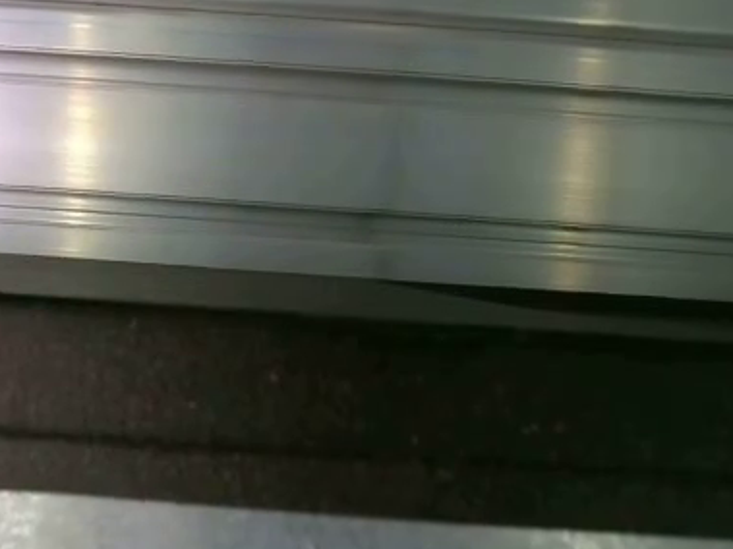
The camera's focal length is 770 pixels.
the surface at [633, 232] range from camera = 0.22 m
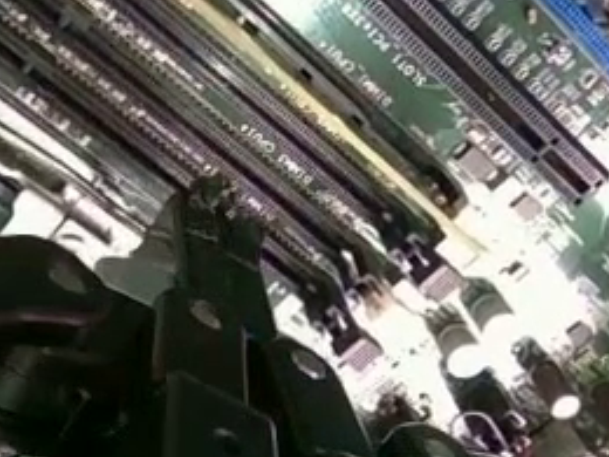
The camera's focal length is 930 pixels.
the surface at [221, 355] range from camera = 0.12 m
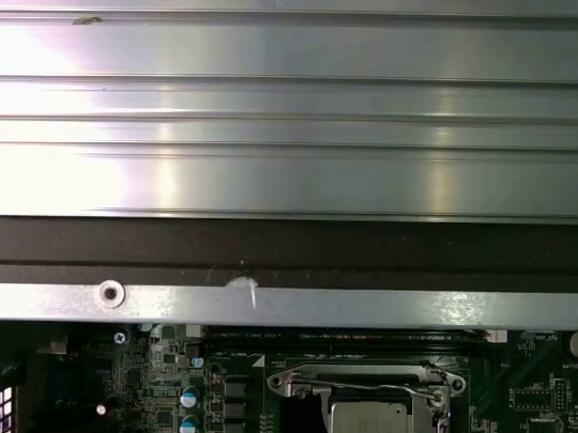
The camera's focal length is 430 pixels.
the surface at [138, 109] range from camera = 0.24 m
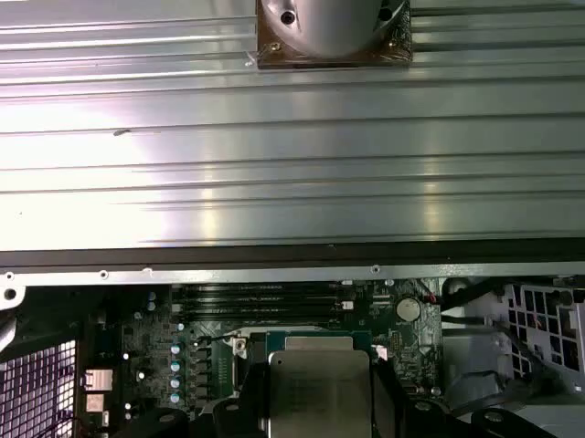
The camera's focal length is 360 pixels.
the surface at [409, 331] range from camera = 0.32 m
